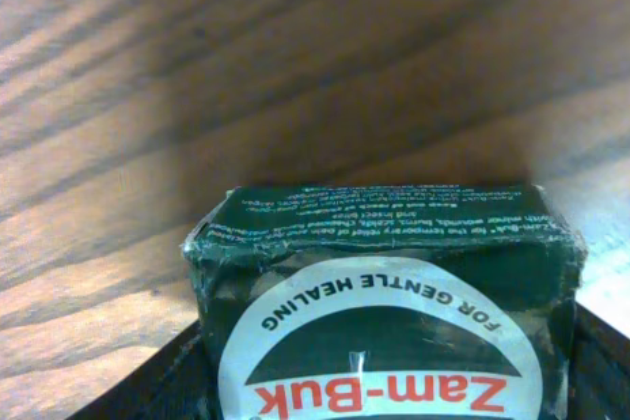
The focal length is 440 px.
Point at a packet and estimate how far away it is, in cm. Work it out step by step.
Position in the image: (386, 292)
Opposite edges: (198, 302), (573, 302)
Size in pixels = 573 - 198 = 375 px
Actual size ~ 5.9 cm
Distance from the camera = focal length * actual size / size in pixels = 440 * 5.9 / 375 = 6.9 cm
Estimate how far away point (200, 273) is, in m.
0.069
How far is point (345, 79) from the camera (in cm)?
8.7
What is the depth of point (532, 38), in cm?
8.2
